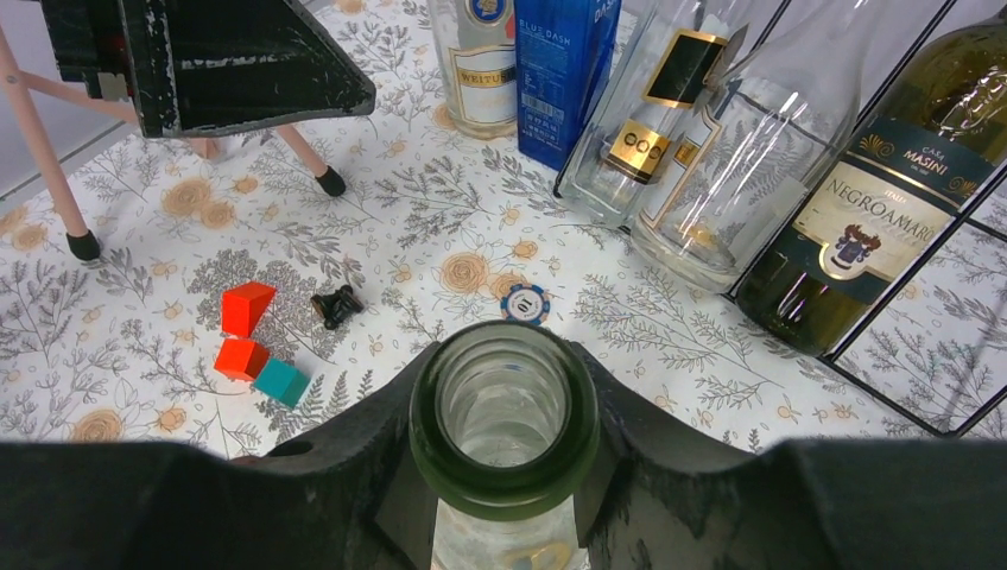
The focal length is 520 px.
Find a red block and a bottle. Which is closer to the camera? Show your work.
Red block: pixel (249, 297), depth ≈ 40.8 cm
Bottle: pixel (928, 145), depth ≈ 28.8 cm
Comparison: 28.8 < 40.8
Closer: bottle
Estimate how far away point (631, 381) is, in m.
0.385
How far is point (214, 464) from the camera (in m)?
0.038
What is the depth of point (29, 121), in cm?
36.9
